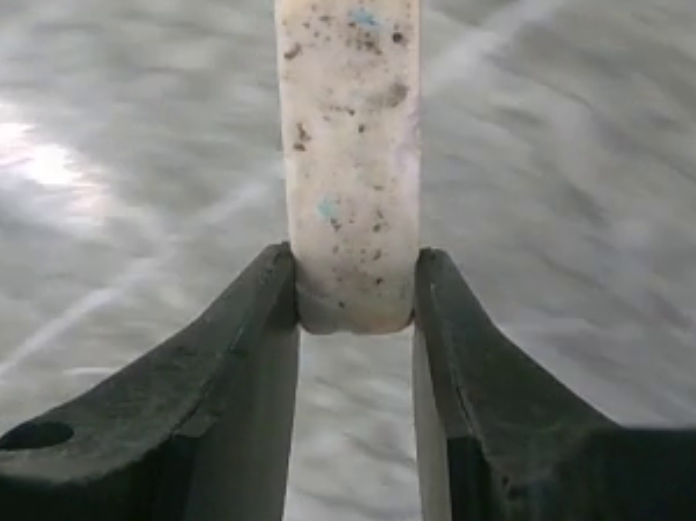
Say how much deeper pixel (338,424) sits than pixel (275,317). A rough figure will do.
Approx. 155 mm.
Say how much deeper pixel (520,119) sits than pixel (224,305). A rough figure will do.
Approx. 135 mm.
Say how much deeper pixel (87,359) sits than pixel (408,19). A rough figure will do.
Approx. 148 mm.
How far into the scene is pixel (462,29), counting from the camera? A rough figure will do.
Approx. 248 mm.
